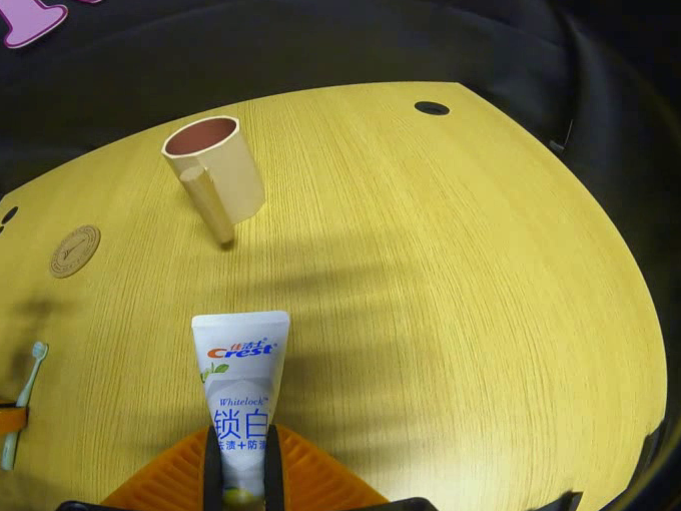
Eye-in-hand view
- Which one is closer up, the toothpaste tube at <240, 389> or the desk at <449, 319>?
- the toothpaste tube
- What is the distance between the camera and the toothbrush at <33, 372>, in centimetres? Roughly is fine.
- around 20 cm
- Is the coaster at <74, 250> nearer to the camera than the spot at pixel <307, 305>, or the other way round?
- the spot at pixel <307, 305>
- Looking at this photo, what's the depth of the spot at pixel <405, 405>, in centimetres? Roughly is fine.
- around 20 cm
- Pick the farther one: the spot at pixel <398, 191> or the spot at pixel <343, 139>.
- the spot at pixel <343, 139>
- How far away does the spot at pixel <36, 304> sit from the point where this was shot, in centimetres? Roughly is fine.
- around 26 cm
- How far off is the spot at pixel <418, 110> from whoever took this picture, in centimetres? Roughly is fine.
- around 45 cm
